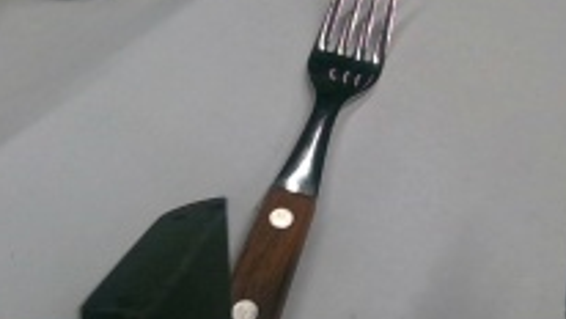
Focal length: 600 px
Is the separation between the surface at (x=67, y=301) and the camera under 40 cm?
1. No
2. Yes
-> 2
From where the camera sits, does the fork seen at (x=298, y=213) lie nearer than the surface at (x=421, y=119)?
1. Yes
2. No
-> 1
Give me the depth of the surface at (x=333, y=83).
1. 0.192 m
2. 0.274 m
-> 1
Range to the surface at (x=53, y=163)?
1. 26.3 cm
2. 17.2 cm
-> 2
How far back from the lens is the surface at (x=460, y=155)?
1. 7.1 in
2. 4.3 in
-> 1
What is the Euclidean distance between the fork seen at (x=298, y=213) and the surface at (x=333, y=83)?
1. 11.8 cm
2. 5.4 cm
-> 2
